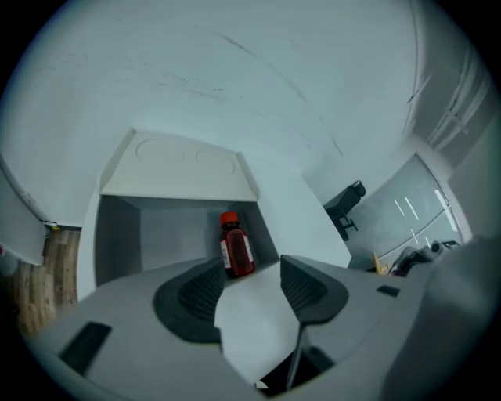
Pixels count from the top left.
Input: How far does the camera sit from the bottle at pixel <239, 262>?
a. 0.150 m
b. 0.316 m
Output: a
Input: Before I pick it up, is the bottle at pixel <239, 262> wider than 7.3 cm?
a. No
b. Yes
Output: a
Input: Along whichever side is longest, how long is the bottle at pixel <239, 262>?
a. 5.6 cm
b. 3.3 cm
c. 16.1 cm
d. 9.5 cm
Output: d
